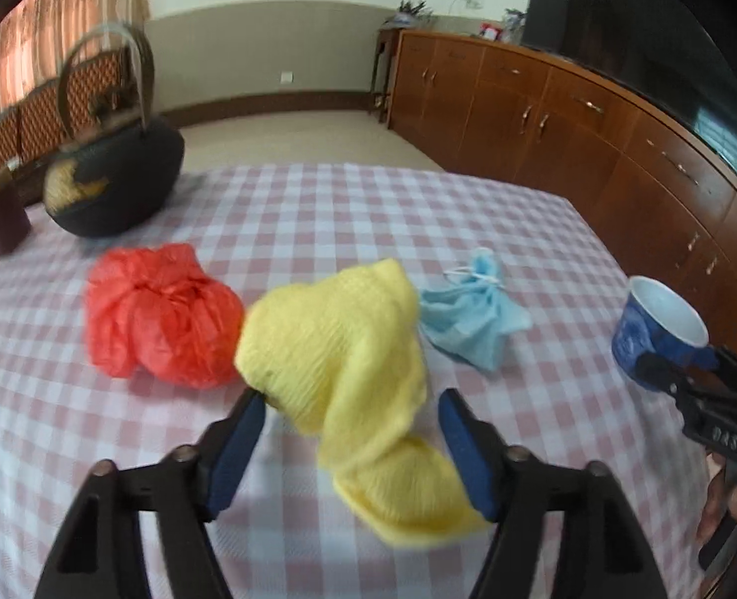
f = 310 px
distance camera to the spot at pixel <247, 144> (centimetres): 148.9
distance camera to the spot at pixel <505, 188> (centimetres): 33.0
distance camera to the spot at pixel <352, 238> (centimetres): 21.8
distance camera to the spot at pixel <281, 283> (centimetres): 18.0
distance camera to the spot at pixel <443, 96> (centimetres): 128.5
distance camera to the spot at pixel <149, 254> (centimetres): 12.1
